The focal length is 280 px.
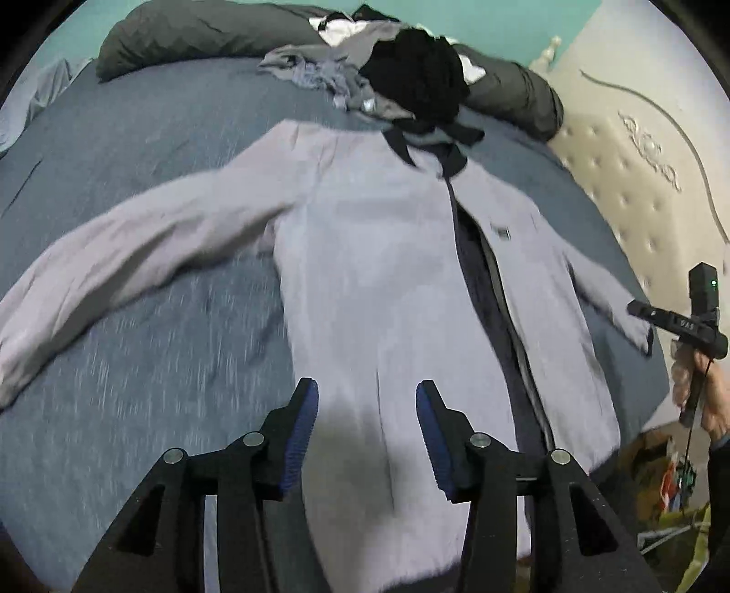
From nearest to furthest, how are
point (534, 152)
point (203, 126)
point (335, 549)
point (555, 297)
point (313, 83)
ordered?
point (335, 549), point (203, 126), point (555, 297), point (313, 83), point (534, 152)

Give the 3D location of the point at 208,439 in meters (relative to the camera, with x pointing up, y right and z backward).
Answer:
(-0.104, -0.127, -0.185)

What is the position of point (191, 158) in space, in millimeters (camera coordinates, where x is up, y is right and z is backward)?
(207, -237, -288)

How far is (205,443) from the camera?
0.183 m

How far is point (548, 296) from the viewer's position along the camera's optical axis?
0.388m

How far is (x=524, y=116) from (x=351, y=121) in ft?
2.506

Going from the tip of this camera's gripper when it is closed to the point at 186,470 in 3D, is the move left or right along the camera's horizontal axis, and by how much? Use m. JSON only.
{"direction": "left", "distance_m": 0.052}

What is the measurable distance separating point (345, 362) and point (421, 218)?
0.698 ft

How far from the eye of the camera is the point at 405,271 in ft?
1.010

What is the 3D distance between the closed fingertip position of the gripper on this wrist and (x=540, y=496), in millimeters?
92

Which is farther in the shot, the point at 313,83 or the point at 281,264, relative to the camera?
the point at 313,83

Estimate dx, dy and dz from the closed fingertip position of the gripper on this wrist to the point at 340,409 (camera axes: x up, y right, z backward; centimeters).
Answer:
(-4.6, -2.0, -8.9)

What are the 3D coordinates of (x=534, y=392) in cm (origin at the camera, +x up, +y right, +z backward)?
(-9.8, 20.2, -28.2)

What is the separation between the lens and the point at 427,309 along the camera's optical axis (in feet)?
0.972

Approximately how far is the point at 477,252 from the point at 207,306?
0.351 meters

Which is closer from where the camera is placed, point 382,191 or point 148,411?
point 148,411

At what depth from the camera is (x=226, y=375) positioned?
217 mm

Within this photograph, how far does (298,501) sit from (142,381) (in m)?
0.167

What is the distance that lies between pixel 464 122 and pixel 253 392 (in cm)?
86.1

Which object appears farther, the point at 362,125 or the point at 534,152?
the point at 534,152

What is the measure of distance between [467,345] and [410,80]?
61.6cm

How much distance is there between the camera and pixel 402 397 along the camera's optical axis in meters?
0.240

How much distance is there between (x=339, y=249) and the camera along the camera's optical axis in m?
0.279

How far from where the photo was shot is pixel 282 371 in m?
0.236

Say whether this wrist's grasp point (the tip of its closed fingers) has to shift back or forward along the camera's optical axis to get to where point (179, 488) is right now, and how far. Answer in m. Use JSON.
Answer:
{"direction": "back", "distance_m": 0.079}

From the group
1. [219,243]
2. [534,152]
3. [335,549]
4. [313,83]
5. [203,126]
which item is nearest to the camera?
[335,549]

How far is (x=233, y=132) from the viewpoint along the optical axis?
334 millimetres
